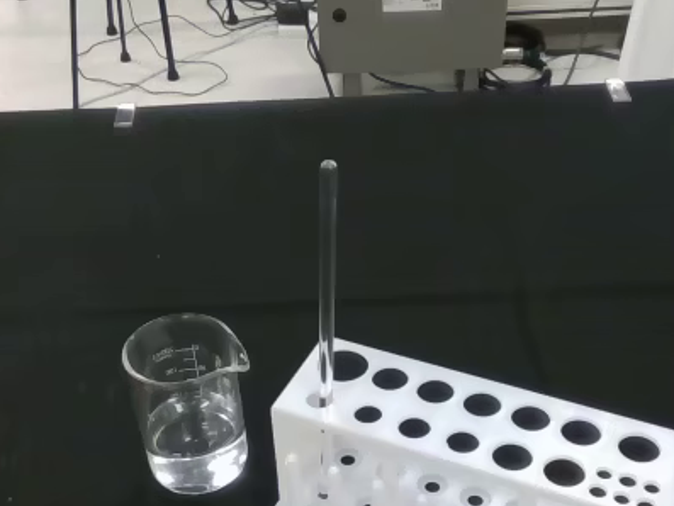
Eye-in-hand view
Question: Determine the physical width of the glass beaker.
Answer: About 0.062 m across.

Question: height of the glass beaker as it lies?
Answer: It's 0.100 m tall.

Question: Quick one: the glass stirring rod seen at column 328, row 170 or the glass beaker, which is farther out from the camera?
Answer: The glass beaker sits farther back.

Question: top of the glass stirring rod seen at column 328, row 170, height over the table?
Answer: It reaches 0.245 m.

